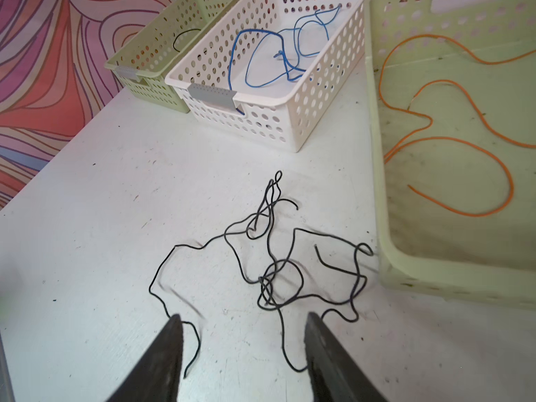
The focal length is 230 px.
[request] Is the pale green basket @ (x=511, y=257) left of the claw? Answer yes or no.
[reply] no
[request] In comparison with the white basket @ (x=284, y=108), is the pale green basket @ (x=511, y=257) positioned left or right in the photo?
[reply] right
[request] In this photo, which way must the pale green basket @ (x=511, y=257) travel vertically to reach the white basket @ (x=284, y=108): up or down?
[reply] up
